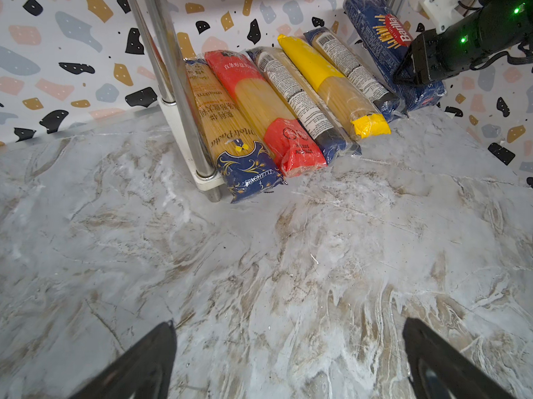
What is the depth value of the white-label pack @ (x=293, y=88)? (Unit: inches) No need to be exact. Approx. 15 in.
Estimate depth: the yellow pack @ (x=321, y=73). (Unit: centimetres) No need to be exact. Approx. 40 cm.
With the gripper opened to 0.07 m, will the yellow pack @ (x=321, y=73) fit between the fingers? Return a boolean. True
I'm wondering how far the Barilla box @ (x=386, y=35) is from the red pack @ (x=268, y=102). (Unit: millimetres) Approx. 263 mm.
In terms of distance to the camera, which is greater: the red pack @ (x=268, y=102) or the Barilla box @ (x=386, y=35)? The Barilla box.
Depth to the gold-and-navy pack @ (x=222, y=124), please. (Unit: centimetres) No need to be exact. Approx. 33 cm.
